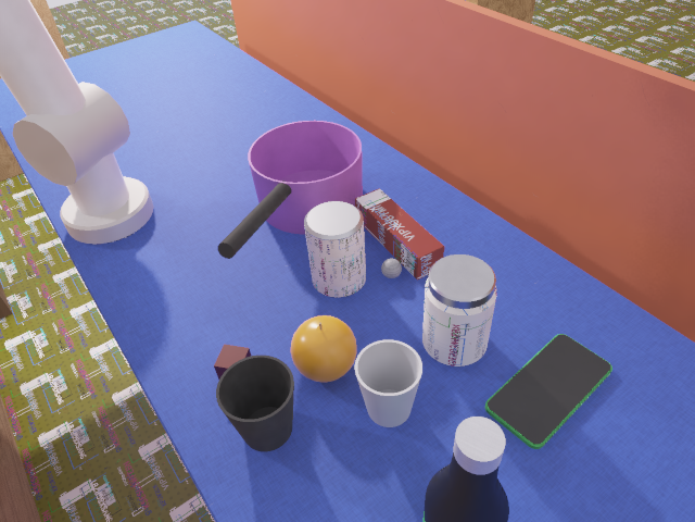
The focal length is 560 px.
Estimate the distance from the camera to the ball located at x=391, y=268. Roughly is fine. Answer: 75 centimetres.
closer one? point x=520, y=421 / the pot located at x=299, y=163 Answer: Point x=520, y=421.
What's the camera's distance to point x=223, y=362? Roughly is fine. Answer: 64 centimetres.
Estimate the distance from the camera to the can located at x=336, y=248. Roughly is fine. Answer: 68 centimetres.
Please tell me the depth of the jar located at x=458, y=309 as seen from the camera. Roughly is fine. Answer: 59 centimetres.
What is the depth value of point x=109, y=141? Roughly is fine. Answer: 79 centimetres.
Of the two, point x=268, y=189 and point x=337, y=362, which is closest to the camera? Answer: Point x=337, y=362.
